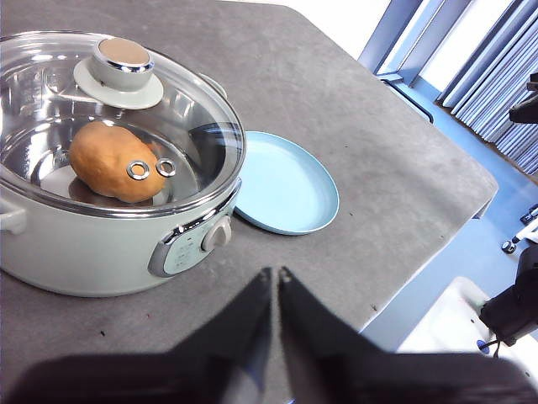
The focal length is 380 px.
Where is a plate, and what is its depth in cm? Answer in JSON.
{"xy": [288, 194], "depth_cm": 56.7}
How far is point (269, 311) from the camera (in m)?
0.119
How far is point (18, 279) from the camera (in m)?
0.329
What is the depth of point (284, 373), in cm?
38.6
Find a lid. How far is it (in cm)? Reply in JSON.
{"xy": [65, 80], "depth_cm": 38.7}
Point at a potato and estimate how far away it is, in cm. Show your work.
Location: (102, 151)
Edge pixels: (77, 132), (152, 195)
Size in pixels = √((152 − 77)² + (195 − 132)²) = 98 px
Physical size ≈ 9.0 cm
Depth = focal length × physical size / size in pixels = 380 × 9.0 / 98 = 34.9 cm
